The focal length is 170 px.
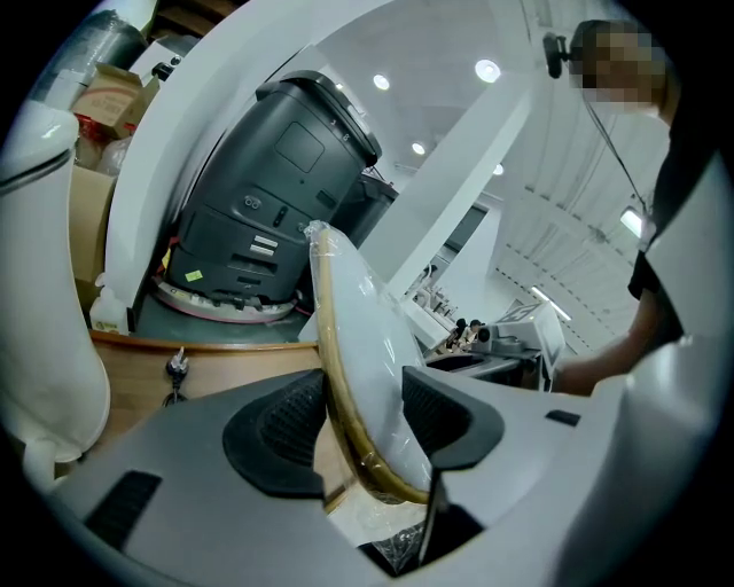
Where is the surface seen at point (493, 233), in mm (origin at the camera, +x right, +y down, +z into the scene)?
(4179, -1806, 4704)

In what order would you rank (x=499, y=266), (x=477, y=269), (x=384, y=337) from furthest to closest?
(x=477, y=269), (x=499, y=266), (x=384, y=337)

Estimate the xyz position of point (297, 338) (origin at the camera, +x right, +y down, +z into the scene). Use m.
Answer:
(-0.382, 0.285, 0.925)

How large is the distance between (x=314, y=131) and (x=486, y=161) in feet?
2.427

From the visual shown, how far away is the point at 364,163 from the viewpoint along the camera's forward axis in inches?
27.62

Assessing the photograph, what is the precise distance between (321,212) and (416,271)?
500 mm

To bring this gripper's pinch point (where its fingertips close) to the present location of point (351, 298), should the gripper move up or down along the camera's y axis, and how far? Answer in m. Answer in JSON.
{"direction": "up", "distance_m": 0.047}

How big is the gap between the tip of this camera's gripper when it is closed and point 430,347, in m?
0.732

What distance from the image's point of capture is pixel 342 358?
93 mm

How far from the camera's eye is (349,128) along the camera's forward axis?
0.517 m

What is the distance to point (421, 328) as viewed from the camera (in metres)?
0.784

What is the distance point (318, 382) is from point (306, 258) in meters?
0.811

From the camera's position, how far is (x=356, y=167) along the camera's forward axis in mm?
678

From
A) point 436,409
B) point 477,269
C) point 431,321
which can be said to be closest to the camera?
point 436,409

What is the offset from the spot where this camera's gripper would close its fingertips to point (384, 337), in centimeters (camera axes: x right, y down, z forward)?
(0.5, -2.1, 0.2)

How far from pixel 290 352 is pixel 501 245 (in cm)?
451.7

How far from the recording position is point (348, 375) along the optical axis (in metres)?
0.089

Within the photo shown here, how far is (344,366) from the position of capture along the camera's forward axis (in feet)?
0.299

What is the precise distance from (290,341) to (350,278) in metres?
0.907

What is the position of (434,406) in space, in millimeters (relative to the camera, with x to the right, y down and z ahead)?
(31, 53, 66)

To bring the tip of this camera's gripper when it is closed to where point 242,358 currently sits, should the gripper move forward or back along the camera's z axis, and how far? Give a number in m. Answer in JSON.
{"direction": "forward", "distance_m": 0.142}

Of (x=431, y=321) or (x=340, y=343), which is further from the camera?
(x=431, y=321)

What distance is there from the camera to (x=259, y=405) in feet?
0.170

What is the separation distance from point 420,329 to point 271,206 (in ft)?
2.657

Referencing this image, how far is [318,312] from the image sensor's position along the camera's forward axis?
10.1 centimetres

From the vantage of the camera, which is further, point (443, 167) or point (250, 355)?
point (443, 167)

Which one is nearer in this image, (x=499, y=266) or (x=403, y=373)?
(x=403, y=373)
